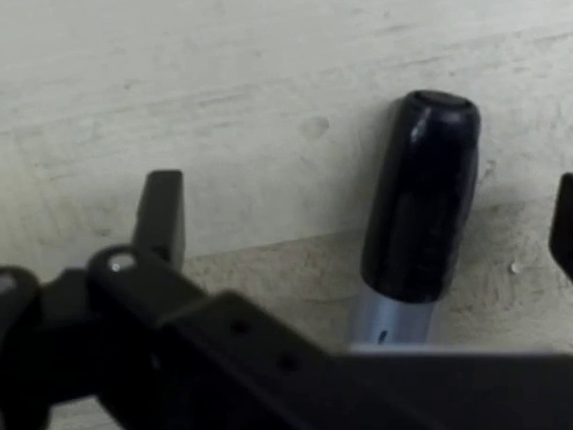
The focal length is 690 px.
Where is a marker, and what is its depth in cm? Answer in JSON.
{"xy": [419, 219], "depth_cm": 16.3}
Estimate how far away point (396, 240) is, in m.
0.17
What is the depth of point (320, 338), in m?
0.20
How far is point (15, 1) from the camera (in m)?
0.17
